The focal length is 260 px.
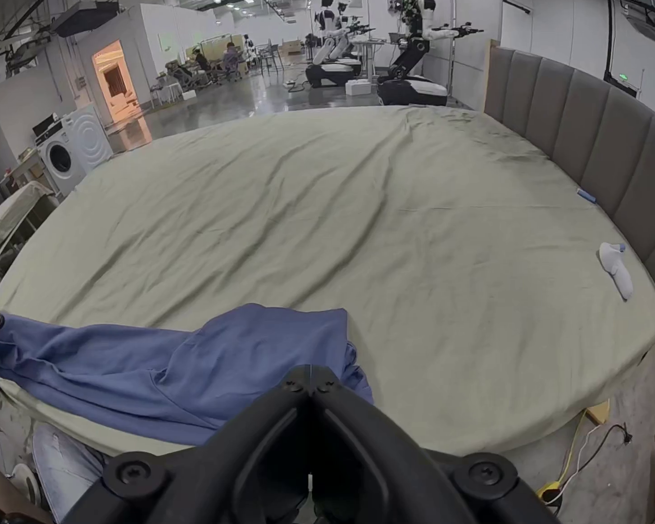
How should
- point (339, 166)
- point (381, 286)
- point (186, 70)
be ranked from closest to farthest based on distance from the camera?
point (381, 286) → point (339, 166) → point (186, 70)

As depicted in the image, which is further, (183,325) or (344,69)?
(344,69)

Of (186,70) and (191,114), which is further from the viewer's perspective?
(186,70)

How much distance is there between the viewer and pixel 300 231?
0.416 meters

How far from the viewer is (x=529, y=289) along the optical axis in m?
0.315

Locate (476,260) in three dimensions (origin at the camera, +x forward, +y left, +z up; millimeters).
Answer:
(358, -233, 2)

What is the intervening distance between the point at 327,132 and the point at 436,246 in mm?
545

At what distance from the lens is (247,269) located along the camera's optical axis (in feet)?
1.199

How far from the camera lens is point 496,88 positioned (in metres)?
0.798

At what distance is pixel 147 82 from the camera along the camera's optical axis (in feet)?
14.614

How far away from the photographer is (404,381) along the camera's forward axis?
0.820ft

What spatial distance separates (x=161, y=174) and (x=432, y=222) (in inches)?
29.43

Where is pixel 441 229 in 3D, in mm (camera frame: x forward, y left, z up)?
(409, -194, 56)

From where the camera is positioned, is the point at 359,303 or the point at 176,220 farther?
the point at 176,220

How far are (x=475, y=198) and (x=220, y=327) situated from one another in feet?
1.686

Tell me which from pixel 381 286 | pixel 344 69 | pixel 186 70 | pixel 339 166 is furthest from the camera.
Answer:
pixel 186 70

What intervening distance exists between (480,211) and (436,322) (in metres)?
0.274

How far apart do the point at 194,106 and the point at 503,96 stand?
16.458 ft

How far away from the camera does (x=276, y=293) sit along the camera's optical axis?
335 mm

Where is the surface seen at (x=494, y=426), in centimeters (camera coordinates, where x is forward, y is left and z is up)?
(20.1, -18.3, -17.5)

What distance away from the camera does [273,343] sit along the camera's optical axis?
0.890 ft

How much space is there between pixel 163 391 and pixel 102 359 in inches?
5.37

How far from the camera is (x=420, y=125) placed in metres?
0.768
